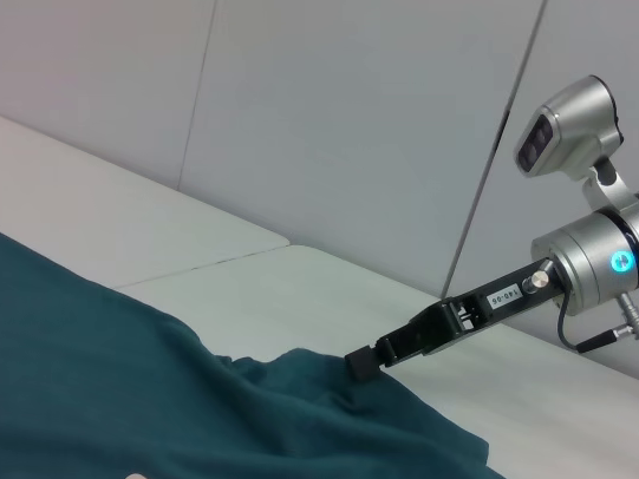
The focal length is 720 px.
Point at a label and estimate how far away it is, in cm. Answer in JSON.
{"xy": [510, 294], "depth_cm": 47.0}
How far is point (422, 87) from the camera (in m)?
0.786
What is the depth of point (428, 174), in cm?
79.9
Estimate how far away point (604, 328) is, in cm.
74.6
